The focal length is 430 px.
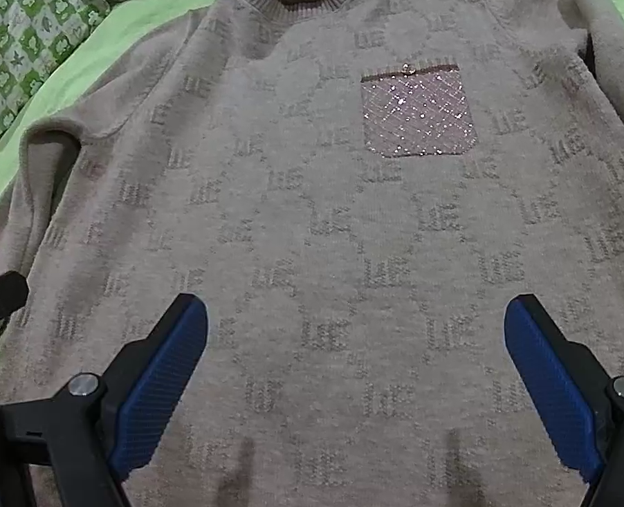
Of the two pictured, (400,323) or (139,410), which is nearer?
(139,410)

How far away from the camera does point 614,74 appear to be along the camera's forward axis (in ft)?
0.645

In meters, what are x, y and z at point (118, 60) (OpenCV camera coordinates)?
(-0.217, -0.200, 0.394)

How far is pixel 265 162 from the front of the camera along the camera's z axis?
0.931ft

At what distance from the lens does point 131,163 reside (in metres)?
0.309

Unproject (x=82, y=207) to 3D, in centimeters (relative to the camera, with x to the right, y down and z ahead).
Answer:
(-19.6, -3.2, 32.3)

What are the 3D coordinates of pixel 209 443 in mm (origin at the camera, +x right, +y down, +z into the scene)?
(-55, 101, 204)

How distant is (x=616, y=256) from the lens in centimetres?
17.6

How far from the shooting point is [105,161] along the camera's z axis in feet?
1.072

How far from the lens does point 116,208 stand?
30.3 cm

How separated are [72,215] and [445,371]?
306mm

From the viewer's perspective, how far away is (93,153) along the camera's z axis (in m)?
0.330

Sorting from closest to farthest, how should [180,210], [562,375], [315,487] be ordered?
[562,375]
[315,487]
[180,210]

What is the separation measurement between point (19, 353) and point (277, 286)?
8.27 inches

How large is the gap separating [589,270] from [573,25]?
0.650 ft

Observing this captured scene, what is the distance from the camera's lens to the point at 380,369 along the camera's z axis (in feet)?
0.664

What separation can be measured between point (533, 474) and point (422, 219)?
5.81 inches

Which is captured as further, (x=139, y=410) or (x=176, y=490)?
(x=176, y=490)

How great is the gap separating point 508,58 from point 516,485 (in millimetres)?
269

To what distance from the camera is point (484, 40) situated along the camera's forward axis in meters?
0.270

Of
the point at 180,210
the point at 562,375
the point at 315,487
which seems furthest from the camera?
the point at 180,210

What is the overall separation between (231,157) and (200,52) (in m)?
0.124
